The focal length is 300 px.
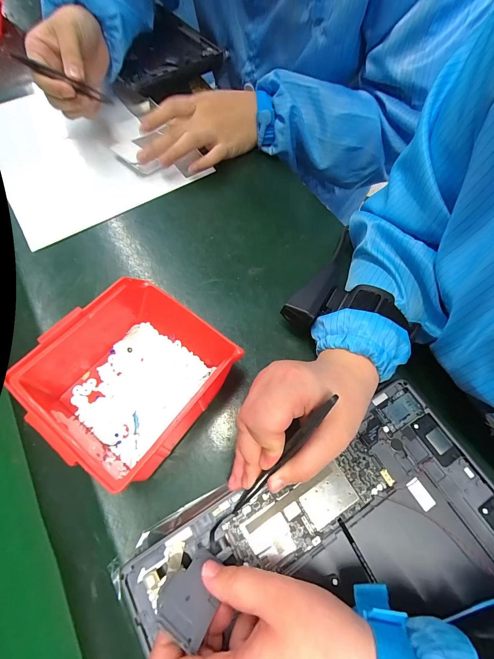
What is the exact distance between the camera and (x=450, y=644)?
0.472ft

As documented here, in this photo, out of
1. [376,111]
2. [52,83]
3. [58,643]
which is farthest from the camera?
[376,111]

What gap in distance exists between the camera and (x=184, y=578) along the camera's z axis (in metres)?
0.18

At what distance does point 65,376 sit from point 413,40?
494mm

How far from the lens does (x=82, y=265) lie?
33.1 cm

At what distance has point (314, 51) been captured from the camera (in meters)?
0.36

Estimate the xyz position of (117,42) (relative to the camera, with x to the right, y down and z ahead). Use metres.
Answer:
(-0.163, -0.361, 0.375)

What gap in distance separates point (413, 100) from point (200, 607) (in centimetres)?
52.3

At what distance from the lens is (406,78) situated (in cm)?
34.5

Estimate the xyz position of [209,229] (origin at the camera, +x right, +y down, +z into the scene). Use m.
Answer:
(-0.044, -0.119, 0.354)

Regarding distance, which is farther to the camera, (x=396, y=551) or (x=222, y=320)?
(x=222, y=320)

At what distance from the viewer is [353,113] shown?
14.47 inches

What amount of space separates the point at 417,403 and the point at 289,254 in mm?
197

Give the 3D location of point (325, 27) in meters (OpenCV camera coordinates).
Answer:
(0.091, -0.350, 0.347)

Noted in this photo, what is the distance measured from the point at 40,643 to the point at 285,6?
651 mm

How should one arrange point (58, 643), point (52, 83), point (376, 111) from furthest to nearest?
point (376, 111) → point (52, 83) → point (58, 643)

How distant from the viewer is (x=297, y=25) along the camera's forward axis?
367mm

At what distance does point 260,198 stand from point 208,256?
11.0cm

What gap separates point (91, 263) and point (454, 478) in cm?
39.4

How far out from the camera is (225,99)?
372mm

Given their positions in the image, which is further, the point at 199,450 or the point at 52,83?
the point at 52,83

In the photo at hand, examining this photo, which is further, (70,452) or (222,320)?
(222,320)

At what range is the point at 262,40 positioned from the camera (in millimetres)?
414
